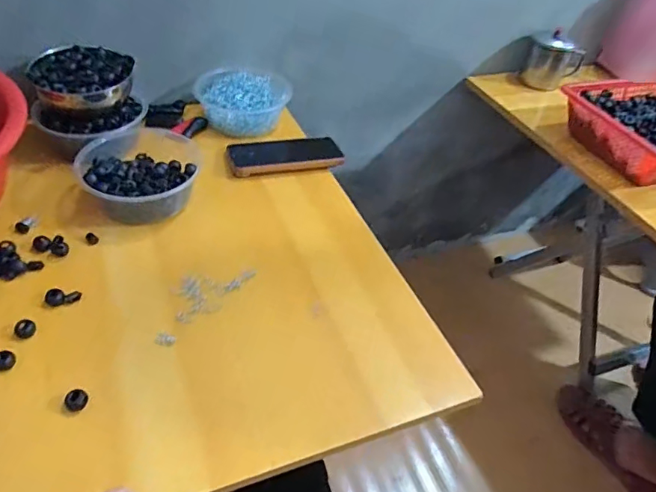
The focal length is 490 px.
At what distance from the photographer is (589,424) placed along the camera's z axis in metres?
0.992

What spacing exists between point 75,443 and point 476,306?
1.059m

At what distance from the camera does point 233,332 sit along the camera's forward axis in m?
0.484

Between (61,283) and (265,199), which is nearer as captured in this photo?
(61,283)

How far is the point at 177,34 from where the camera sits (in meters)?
0.773

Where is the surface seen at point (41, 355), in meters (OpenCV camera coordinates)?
(-0.258, 0.099, 0.433)

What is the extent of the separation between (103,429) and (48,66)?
0.472m

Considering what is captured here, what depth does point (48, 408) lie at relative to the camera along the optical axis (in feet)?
1.304

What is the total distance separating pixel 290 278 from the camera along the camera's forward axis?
54.5 cm

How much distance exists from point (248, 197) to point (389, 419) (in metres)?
0.339

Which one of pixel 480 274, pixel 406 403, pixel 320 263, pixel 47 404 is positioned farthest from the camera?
pixel 480 274

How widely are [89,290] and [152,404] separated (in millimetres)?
147

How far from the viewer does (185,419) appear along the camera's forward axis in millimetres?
421

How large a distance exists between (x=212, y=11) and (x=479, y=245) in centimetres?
94.7

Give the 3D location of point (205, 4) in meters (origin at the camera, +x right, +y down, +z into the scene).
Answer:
(-0.192, -0.377, 0.764)

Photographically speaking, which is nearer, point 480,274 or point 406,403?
point 406,403

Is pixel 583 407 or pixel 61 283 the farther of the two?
pixel 583 407

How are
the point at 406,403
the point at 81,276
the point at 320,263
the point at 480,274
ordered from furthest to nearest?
the point at 480,274 > the point at 320,263 > the point at 81,276 > the point at 406,403

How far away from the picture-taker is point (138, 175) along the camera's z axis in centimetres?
57.9

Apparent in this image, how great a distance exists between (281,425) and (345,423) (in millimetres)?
56

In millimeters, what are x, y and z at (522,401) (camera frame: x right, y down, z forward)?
(420, 338, 1088)

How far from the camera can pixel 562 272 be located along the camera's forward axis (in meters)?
1.287

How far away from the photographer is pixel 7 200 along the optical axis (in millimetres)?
589
